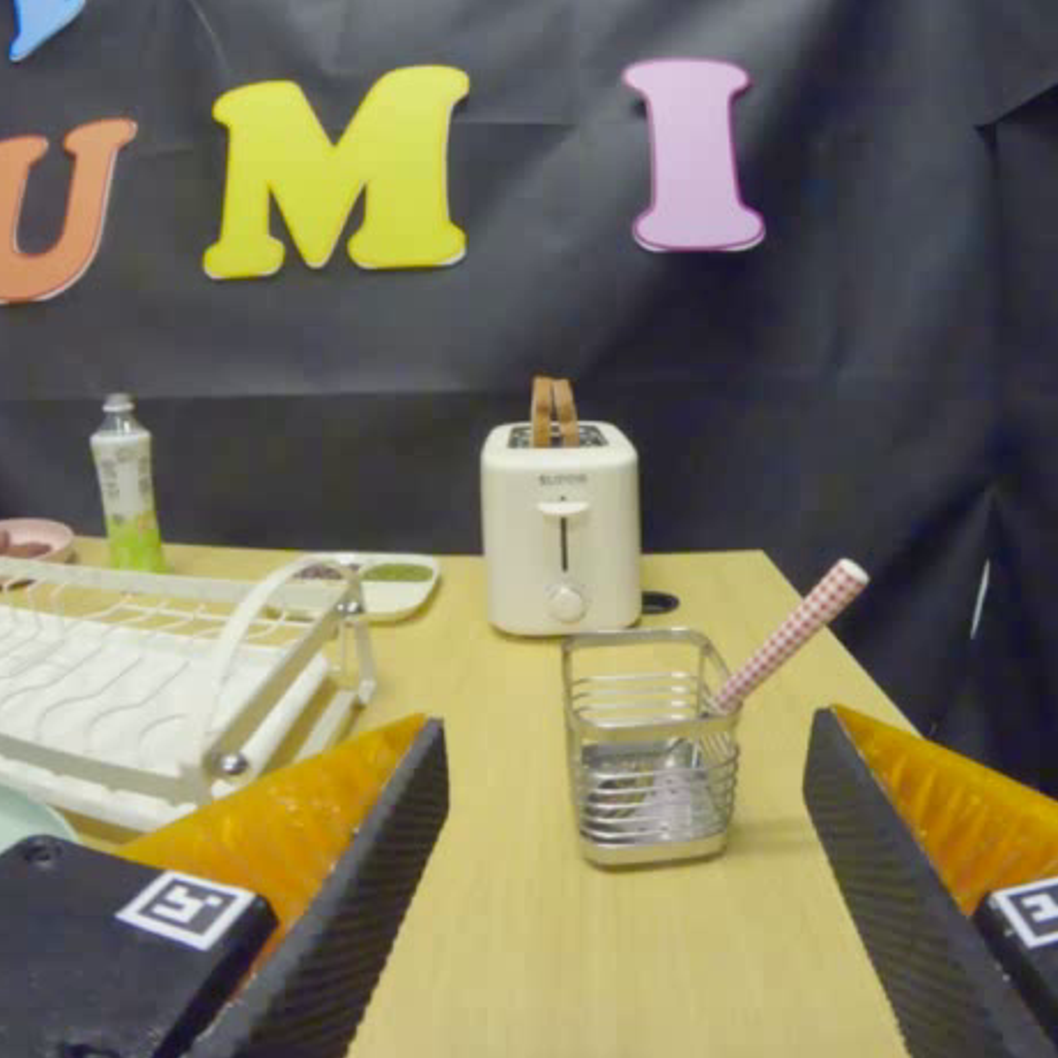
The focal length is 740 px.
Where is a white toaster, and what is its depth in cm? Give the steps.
Location: (560, 491)
Opposite edges: (484, 531), (638, 526)
Size in the image = sqrt((638 - 484)^2 + (531 - 526)^2) = 154 px
Physical size ≈ 11.8 cm
Depth = focal length * physical size / size in the image = 740 * 11.8 / 154 = 56.7 cm
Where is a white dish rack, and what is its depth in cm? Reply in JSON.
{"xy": [111, 686], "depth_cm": 37.3}
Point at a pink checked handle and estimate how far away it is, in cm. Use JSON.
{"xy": [847, 576], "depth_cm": 27.6}
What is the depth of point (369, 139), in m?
0.814
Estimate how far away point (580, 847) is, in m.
0.286
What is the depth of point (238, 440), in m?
0.825
